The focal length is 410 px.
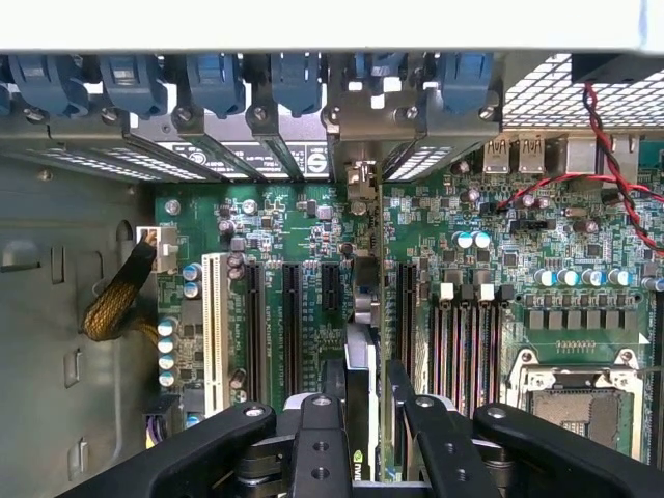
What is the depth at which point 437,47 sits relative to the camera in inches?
2.72

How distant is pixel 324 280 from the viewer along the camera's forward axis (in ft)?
0.711

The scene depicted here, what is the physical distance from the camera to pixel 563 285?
0.222 meters

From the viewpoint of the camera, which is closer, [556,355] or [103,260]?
[103,260]

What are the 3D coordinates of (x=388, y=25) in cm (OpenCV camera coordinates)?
(1.0, -3.8, 6.8)

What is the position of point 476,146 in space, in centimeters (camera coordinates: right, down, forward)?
(4.5, -3.3, 12.5)

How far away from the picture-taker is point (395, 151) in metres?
0.135

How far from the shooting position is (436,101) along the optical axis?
0.355ft

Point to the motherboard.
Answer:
(280, 223)

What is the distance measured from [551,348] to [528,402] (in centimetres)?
3.2

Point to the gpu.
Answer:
(360, 348)

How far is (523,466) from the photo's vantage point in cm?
9.3

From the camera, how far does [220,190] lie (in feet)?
0.719

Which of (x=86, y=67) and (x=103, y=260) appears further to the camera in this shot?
(x=103, y=260)

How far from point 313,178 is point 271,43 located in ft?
0.478

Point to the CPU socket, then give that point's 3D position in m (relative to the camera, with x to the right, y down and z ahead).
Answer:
[576, 398], at (0.135, 0.080, 0.223)

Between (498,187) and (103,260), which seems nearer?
(103,260)

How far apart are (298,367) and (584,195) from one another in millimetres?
181

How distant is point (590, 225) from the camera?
0.692ft

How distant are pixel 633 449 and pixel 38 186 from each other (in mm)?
315
